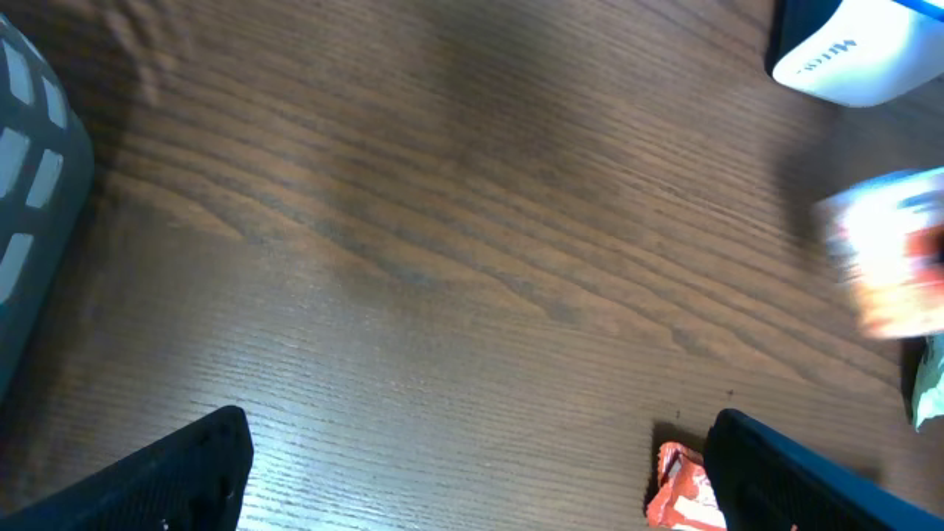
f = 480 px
Left/right offset of the white barcode scanner with respect to the end effector (inches)?
right: 8.7 in

Along the approach direction, how far must the gripper still advance to reach the white barcode scanner (inches)?
9.1 in

What vertical correction in the tool frame aligns the tool tip with the white barcode scanner (inches)?
up: 2.5 in

